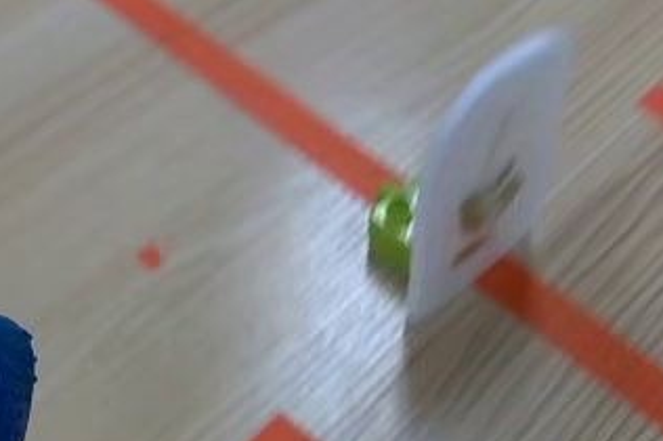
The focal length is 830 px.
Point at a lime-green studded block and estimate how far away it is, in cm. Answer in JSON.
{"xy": [393, 211], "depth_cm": 29.3}
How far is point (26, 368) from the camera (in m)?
0.109
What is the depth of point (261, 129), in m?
0.336
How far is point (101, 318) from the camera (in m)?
0.292
